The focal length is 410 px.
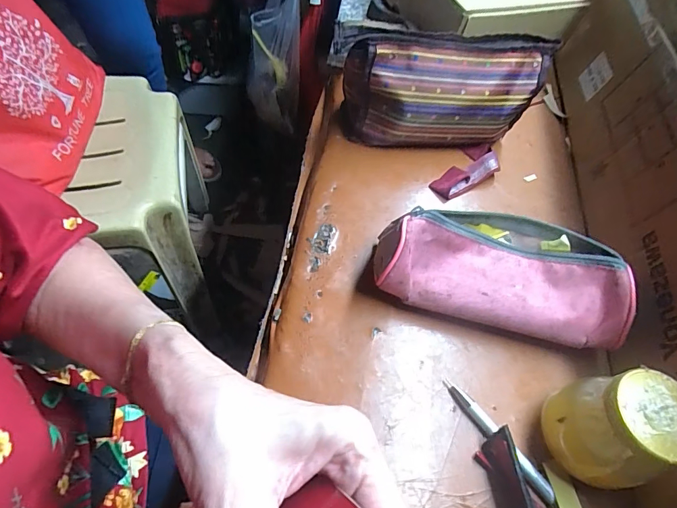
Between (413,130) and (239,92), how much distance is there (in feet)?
3.174

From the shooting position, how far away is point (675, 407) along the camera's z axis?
249mm

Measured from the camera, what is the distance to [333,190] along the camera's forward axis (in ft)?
1.432

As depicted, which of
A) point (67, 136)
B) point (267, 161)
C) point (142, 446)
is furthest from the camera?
point (267, 161)

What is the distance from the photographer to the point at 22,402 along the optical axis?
219mm

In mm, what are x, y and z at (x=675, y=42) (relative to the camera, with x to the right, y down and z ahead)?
(332, -209, 402)

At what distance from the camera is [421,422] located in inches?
12.46

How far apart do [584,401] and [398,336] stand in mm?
141

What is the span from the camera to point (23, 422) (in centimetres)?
21.4

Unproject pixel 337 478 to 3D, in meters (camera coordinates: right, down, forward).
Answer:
(0.000, 0.090, 0.163)

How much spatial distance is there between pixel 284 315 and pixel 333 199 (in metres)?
0.139

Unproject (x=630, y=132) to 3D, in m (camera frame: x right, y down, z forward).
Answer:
(0.308, -0.129, 0.430)

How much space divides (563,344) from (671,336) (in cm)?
7.4

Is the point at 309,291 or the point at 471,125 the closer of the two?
the point at 309,291

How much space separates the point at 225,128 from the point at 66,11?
495 mm

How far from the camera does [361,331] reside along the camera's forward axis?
352 mm

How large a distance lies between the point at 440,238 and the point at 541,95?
1.177 feet

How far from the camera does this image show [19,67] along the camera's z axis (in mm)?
570

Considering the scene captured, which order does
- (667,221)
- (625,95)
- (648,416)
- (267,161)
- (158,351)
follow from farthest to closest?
1. (267,161)
2. (625,95)
3. (667,221)
4. (648,416)
5. (158,351)

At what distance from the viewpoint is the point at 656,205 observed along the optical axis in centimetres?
36.7

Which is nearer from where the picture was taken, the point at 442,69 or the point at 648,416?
the point at 648,416

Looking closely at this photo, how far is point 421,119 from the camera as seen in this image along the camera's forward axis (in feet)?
1.445
